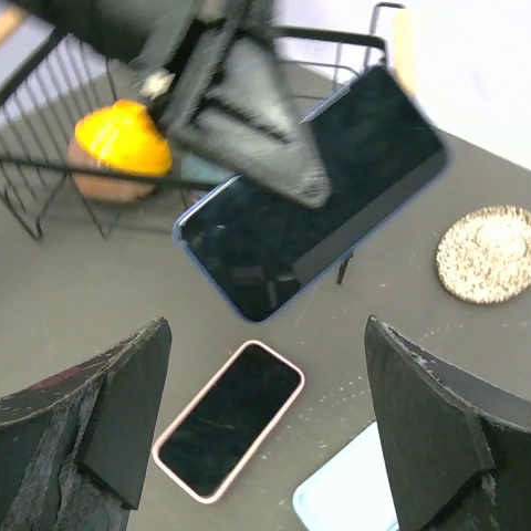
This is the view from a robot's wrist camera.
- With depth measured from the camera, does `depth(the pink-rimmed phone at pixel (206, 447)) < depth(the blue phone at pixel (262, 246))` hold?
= no
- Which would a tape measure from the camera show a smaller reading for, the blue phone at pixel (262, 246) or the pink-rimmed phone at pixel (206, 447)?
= the blue phone
